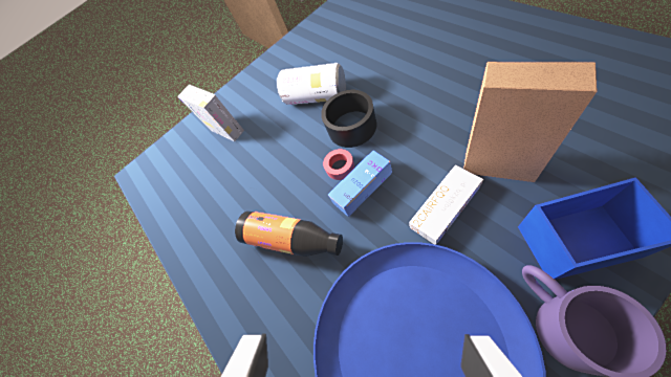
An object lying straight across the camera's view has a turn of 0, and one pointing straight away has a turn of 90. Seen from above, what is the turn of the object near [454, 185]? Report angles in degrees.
~47 deg.
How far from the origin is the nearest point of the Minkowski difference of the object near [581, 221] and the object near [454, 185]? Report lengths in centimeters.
~6.7 cm.
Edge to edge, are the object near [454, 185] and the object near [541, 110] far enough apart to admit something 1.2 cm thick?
No.
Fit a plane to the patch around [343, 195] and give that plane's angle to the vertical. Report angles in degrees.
~90 deg.
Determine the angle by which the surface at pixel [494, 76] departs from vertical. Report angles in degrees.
~90 deg.
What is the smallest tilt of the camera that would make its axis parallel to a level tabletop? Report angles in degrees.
~58 deg.
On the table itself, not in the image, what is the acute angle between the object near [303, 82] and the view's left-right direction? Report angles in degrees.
~8 deg.
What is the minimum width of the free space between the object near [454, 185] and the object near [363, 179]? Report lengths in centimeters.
~7.7 cm.
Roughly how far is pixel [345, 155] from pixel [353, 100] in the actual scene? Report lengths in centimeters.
~11.3 cm.
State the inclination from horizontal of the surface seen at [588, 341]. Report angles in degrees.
~0 deg.
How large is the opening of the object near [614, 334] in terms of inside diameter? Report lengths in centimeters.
~6.7 cm.
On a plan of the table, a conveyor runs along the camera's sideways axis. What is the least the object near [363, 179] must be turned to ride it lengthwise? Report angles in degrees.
~43 deg.
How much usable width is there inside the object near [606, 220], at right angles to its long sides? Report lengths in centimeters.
~6.5 cm.
